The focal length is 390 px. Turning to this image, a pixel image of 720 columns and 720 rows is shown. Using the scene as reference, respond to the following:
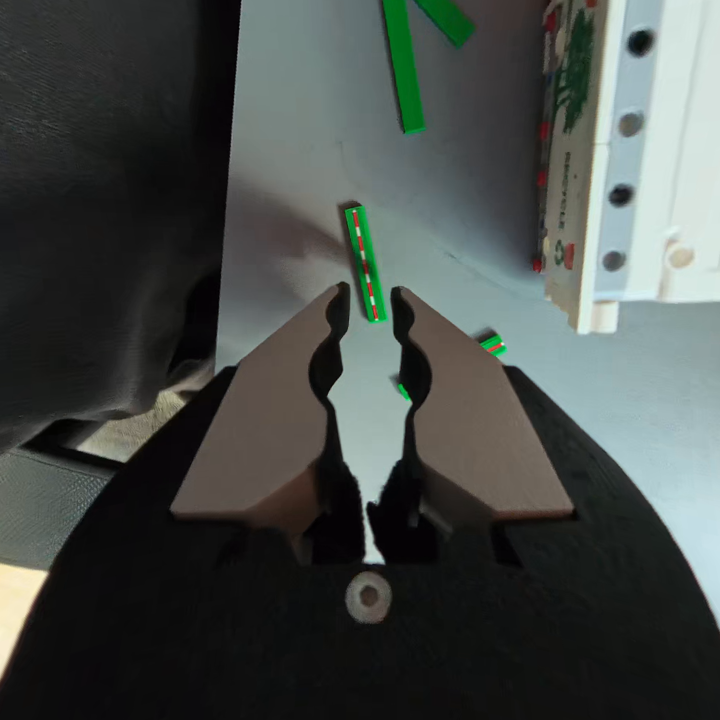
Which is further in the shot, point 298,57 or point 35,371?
point 35,371

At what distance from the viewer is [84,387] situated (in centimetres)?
19.4

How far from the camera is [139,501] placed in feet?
0.23

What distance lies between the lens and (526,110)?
0.447 ft

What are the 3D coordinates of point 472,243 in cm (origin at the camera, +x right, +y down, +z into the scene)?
(4.6, -4.8, 15.3)

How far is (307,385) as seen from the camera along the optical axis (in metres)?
0.09

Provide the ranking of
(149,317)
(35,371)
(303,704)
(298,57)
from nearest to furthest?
(303,704), (298,57), (35,371), (149,317)

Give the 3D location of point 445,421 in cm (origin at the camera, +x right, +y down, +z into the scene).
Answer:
(1.8, 1.2, 8.1)

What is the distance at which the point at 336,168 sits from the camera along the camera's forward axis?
15.3 cm

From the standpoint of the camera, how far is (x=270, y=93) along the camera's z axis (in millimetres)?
150

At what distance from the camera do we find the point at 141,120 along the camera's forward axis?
0.15 meters

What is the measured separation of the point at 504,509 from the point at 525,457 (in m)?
0.01

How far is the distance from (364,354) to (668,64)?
13.1 centimetres

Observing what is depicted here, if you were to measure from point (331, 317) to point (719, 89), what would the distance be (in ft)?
0.35

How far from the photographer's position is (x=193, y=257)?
20.6 cm

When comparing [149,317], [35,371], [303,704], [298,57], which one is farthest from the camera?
[149,317]

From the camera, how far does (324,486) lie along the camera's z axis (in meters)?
0.07

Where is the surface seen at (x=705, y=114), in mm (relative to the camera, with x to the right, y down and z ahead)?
(79, -56, 81)

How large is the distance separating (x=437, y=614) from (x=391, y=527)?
0.482 ft

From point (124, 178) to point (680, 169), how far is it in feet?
0.61

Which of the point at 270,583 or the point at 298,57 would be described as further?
the point at 298,57

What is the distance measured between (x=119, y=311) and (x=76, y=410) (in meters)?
0.06
